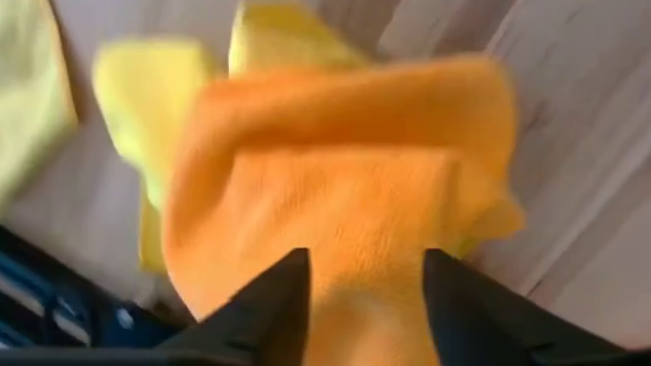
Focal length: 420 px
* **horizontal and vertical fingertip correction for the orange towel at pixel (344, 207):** 0.7 cm to the left, 0.6 cm up
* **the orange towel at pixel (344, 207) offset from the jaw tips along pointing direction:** 3.0 cm
